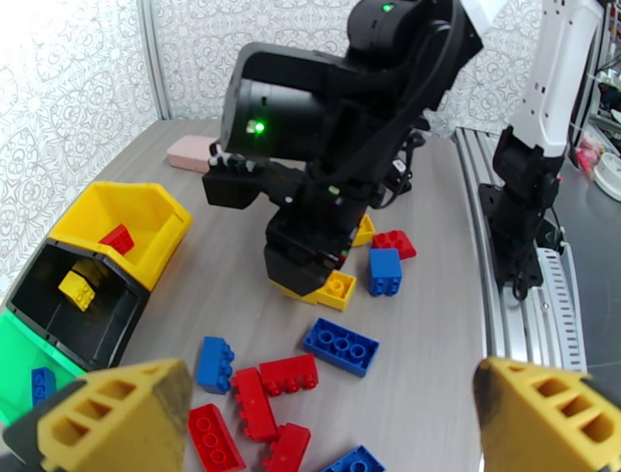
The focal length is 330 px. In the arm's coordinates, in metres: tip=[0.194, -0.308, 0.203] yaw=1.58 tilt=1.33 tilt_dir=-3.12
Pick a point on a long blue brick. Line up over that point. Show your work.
Long blue brick: pixel (340, 346)
Going straight down, the gripper lands at: (333, 457)
Gap right in the picture ~ 0.008 m
Gap up in the picture ~ 0.106 m
Picture right, in the arm's axes = (cos(yaw), sin(yaw)) = (cos(1.58), sin(1.58)) = (-0.009, 1.000)
Picture up, in the arm's axes = (-sin(yaw), cos(yaw)) = (-1.000, -0.009)
Move = gap right * picture right + gap up * picture up = 0.008 * (-0.009, 1.000) + 0.106 * (-1.000, -0.009) = (-0.106, 0.007) m
Target = tip + move = (0.194, -0.308) + (-0.106, 0.007) = (0.088, -0.301) m
Distance to move = sqrt((-0.106)**2 + 0.007**2) = 0.106 m
Already lined up (within 0.02 m)? 0.106 >= 0.02, so no
